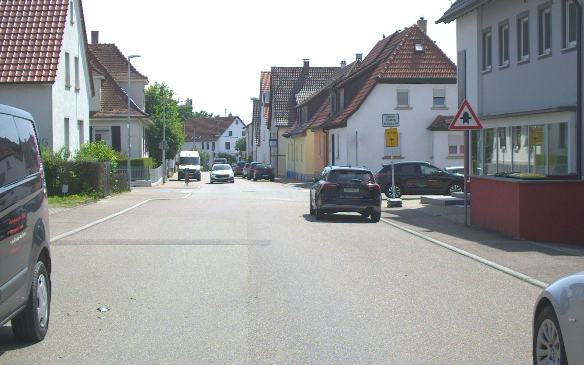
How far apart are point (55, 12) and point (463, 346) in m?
35.7

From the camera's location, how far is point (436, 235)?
23018 millimetres

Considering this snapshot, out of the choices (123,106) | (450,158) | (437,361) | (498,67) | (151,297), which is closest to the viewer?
(437,361)

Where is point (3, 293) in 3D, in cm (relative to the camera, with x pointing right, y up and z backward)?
(-197, -79, -718)

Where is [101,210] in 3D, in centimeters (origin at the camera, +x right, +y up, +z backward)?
(-569, -95, -3136)

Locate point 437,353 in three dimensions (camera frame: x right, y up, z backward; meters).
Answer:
(1.21, -1.43, -8.56)

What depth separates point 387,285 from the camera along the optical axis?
1347cm

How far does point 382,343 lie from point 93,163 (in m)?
29.5

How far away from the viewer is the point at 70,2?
4216 centimetres

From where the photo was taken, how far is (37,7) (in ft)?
138

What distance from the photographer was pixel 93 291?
1252 centimetres

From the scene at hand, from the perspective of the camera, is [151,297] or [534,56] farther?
[534,56]

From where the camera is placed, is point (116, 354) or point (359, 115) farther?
point (359, 115)

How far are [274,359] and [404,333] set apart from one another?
1874 mm

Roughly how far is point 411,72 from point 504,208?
37486mm

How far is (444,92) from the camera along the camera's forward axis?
60.0 m

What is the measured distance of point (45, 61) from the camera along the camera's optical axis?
39.9 meters

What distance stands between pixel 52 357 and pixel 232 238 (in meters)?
13.1

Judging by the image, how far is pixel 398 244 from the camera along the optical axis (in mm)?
20634

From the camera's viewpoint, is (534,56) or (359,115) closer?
(534,56)

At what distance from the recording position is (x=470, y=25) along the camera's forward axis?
36.7m

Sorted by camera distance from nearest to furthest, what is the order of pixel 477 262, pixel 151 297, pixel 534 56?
1. pixel 151 297
2. pixel 477 262
3. pixel 534 56

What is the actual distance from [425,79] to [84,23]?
22164 mm
